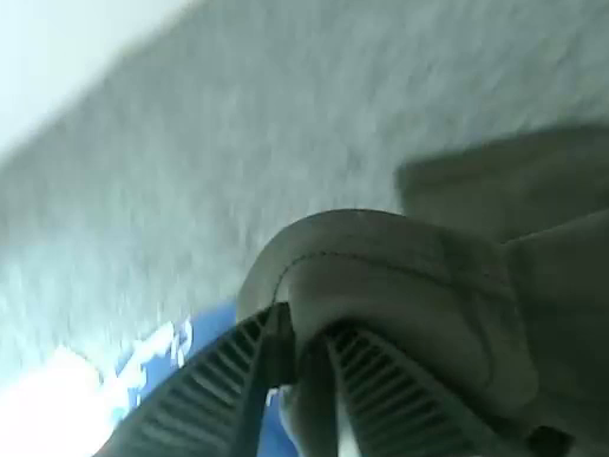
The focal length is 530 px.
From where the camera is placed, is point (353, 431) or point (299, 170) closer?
point (353, 431)

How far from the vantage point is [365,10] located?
38.9 centimetres

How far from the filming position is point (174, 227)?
41.0cm

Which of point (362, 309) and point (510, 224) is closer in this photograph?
point (362, 309)

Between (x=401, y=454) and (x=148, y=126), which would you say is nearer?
(x=401, y=454)

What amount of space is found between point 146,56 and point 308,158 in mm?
200

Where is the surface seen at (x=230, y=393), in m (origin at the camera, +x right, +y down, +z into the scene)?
(-0.014, 0.030, 0.099)

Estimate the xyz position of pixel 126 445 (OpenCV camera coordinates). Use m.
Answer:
(-0.028, 0.034, 0.086)

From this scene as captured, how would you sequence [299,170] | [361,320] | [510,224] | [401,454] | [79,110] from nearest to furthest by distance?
[401,454]
[361,320]
[510,224]
[299,170]
[79,110]

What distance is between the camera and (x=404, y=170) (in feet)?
1.121

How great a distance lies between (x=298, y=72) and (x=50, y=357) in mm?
293

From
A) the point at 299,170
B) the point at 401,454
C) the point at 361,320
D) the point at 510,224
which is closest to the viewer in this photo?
the point at 401,454

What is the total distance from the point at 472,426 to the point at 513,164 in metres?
0.253

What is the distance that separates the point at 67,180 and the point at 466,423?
0.457m

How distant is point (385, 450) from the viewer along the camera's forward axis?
8.4cm

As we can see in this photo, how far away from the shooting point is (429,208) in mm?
327

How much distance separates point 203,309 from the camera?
379 millimetres

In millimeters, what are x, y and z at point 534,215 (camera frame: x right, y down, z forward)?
(131, -7, 298)

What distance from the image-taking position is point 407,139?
13.65 inches

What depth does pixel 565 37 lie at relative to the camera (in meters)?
0.321

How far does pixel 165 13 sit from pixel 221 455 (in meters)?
0.452

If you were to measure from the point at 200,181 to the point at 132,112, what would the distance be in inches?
4.14

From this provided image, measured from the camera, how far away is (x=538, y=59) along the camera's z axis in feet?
1.064
